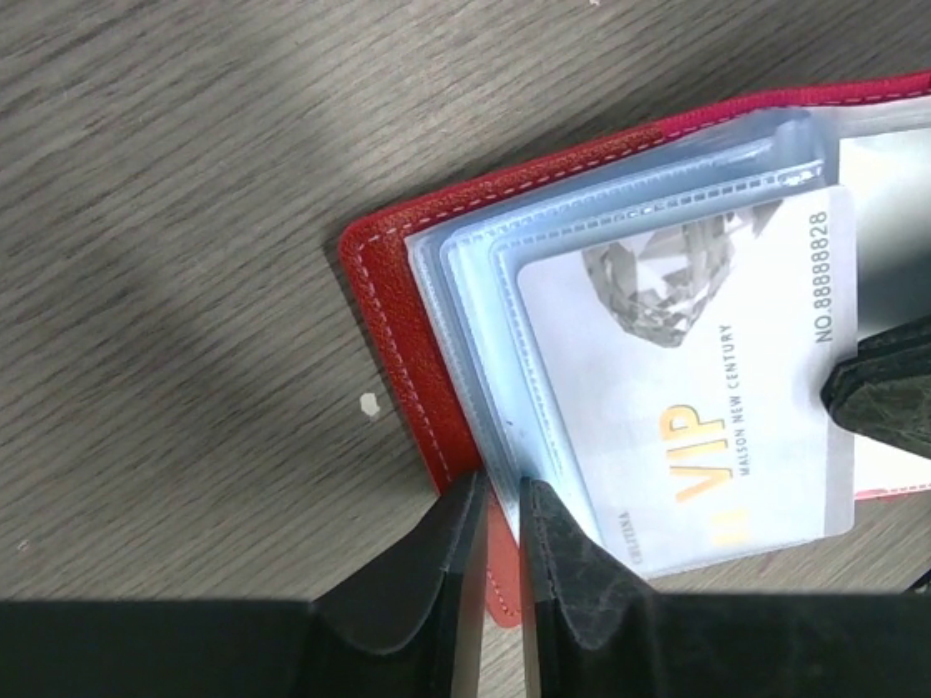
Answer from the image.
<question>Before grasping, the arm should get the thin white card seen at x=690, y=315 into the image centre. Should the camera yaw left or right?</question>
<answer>right</answer>
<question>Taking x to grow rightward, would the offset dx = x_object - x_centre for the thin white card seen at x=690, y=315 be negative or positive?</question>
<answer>positive</answer>
